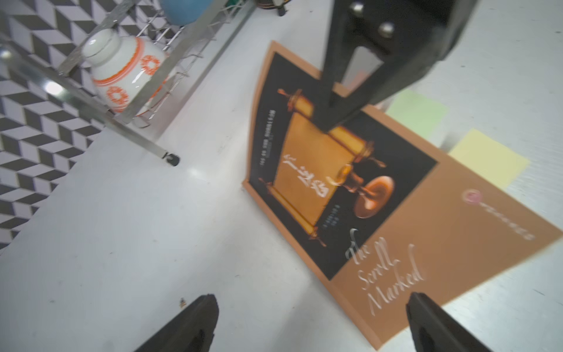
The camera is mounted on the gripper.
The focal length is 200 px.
What's the 3D distance the spot at (127, 67) to the spot at (223, 203)? 0.20 meters
What's the 3D distance the spot at (231, 114) to the spot at (503, 339)? 0.38 meters
What's the 3D distance the spot at (338, 282) to the spot at (480, 75)? 0.27 meters
